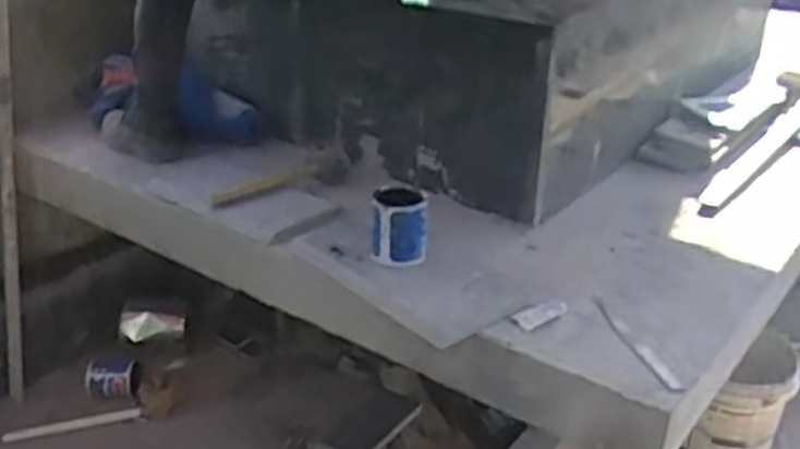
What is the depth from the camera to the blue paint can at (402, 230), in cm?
153.5
